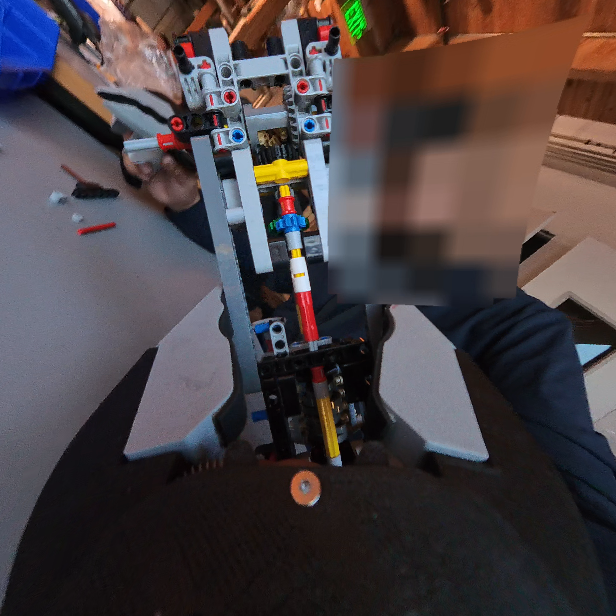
Input: Find the depth of the brick-built chassis located at (266, 186). Answer in cm.
Output: 12.0 centimeters
Input: Tell me the distance between the blue gear located at (290, 223) and the loose red pin located at (96, 228). Answer in cm.
Output: 26.2 centimeters
Input: How far does the spot at (68, 211) lie from the point of view of this shot, in cm?
Output: 25.9 centimeters
Input: Depth reading at the loose red pin located at (96, 228), in cm?
Output: 26.7 centimeters
Input: The grey table located at (66, 316) — depth, in cm?
Output: 17.7 centimeters
Input: What is the depth value of the spot at (290, 186), in cm?
Output: 12.2 centimeters
Input: How far from the camera would you say the dark blue sleeve located at (500, 350) is, in cm?
Output: 29.8 centimeters
Input: Depth-wise, which is further back, the spot at (590, 319) or the spot at (21, 520)?
Output: The spot at (590, 319)
